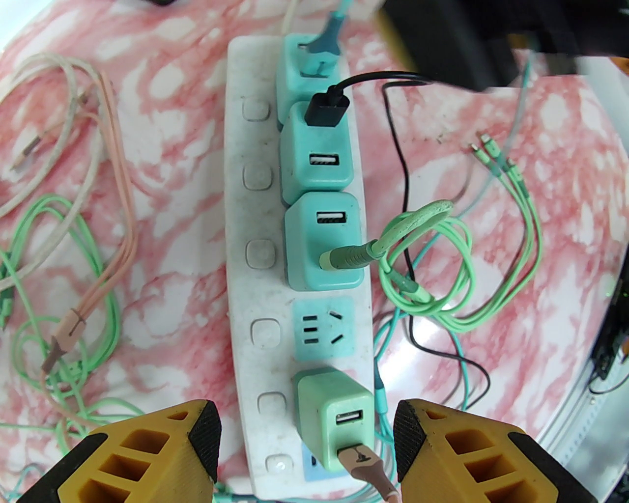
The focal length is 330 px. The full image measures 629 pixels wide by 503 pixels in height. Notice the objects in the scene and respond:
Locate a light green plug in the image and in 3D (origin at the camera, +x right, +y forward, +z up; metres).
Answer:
[329,408], at (0.010, 0.126, -0.064)

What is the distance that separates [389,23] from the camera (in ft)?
0.361

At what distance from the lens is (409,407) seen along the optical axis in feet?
0.270

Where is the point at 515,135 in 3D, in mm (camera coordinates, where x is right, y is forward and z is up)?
(195, 245, 109)

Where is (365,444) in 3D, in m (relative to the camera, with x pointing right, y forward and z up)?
(0.027, 0.128, -0.085)

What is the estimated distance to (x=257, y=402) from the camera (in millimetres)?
167

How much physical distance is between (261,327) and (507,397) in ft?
0.746

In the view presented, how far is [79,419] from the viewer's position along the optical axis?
0.166 meters

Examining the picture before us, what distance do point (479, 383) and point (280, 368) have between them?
0.168 metres

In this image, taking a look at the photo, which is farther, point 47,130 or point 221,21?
point 221,21

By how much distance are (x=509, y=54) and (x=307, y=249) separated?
0.114m

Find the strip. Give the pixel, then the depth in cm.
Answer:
(255, 293), 17.0 cm

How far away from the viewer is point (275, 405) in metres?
0.168

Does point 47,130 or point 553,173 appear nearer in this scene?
point 47,130

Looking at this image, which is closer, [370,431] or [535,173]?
[370,431]

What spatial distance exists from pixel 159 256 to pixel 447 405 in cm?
23.2

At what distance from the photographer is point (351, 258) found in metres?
0.111

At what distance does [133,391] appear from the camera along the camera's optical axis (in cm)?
18.2

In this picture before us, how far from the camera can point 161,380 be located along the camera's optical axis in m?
0.186
